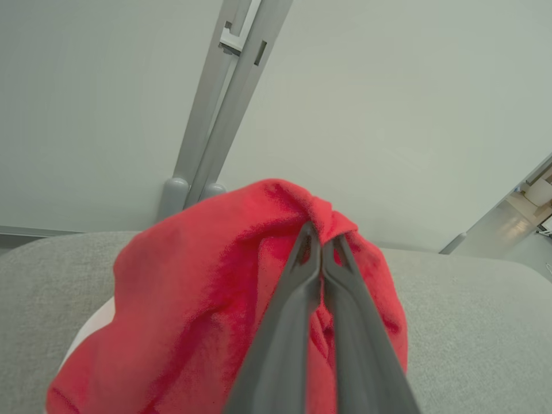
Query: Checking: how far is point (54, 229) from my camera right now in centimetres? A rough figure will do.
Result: 53
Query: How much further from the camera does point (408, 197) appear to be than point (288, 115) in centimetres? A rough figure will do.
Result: 24
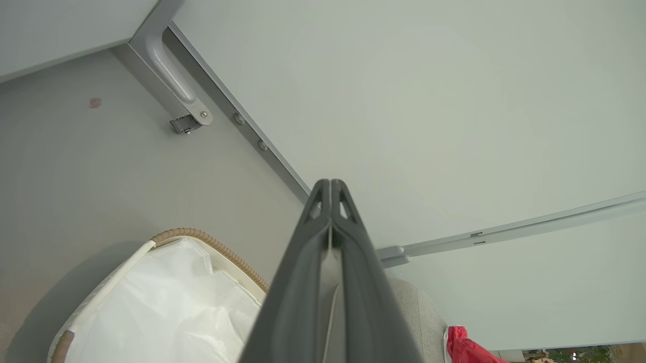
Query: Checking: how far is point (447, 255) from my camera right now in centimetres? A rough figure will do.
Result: 86
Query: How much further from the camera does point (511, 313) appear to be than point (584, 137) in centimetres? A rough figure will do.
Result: 49
